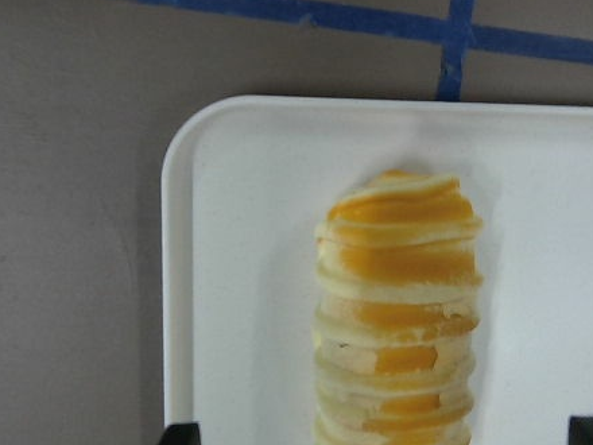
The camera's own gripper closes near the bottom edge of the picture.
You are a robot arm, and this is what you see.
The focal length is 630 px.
Query: What's the lateral misalignment of the bread near (x=398, y=345) relative to the jaws? Round it.
Result: Right by 0.01 m.
Query: How much approach distance remains between the fingertips and the bread near (x=398, y=345)? Round it.
Result: Roughly 0.07 m.
